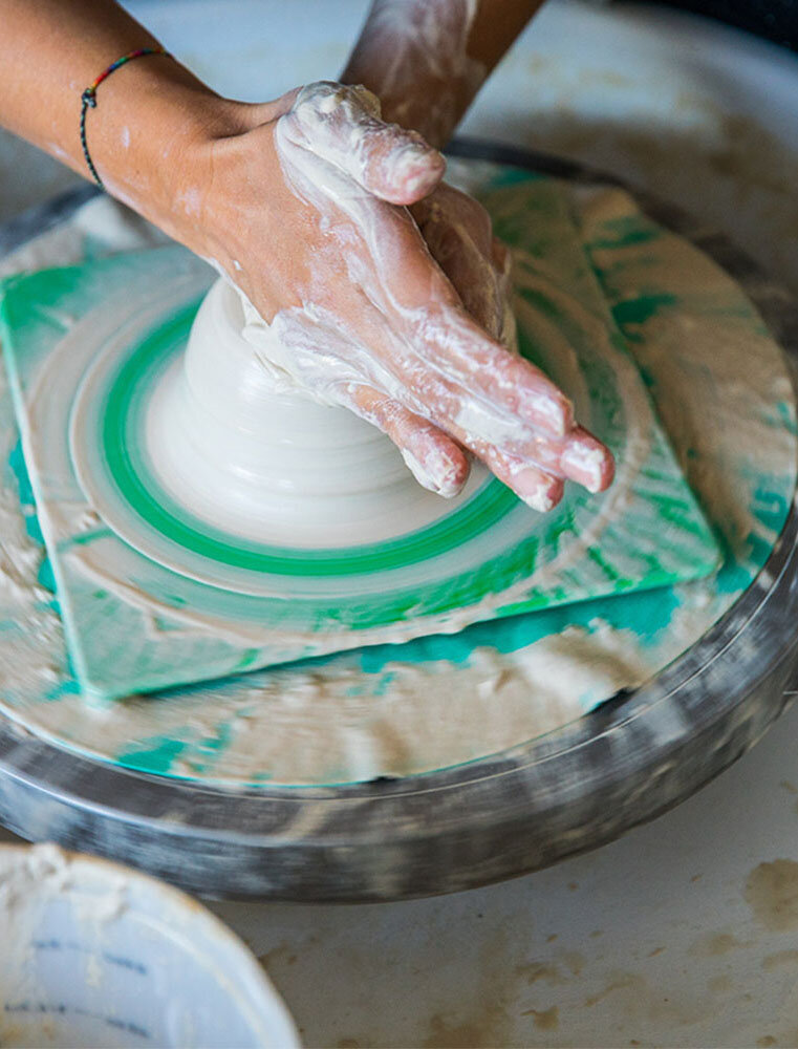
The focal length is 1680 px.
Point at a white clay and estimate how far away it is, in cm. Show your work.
Location: (276, 447)
Opposite edges: (166, 375), (402, 532)
Size in pixels = √((402 − 166)² + (532 − 375)²) = 283 px
Physical size ≈ 10.3 cm
Distance from the camera = focal length × physical size / size in pixels = 1680 × 10.3 / 283 = 61.1 cm
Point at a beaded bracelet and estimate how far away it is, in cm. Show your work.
Location: (92, 99)
Opposite edges: (83, 154), (139, 47)
Size in pixels = √((139 − 83)² + (154 − 47)²) = 121 px
Physical size ≈ 4.4 cm
Distance from the camera = focal length × physical size / size in pixels = 1680 × 4.4 / 121 = 61.1 cm
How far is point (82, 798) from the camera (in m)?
0.536
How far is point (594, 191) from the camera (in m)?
0.752
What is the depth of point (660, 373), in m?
0.666
